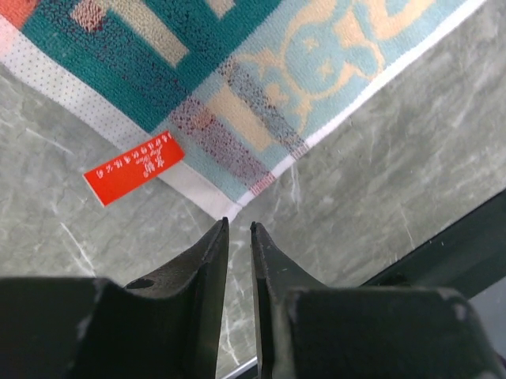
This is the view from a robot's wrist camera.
- depth of the red tag
Report lengths in cm.
- 12.6 centimetres
- width of the red tag in cm?
- 1.4 centimetres
- how long is the thing, the red tag
Report lengths in cm.
- 4.4 centimetres
